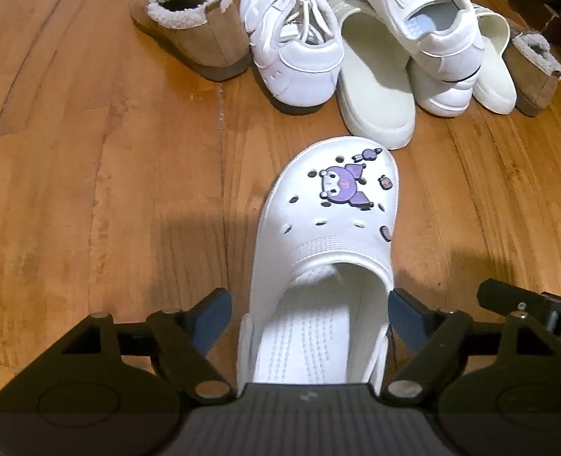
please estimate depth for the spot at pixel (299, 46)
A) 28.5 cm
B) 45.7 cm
A)
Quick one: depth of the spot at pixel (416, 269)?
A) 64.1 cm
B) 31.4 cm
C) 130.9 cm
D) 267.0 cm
B)
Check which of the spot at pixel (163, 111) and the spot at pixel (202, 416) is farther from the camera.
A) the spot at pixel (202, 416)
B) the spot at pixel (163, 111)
B)
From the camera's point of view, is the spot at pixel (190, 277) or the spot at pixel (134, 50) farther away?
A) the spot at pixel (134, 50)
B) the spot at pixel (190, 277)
A)
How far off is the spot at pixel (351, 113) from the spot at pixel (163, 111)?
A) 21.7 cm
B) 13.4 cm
A)
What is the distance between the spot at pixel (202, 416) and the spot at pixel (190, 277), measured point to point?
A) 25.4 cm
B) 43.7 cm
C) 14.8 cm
A)
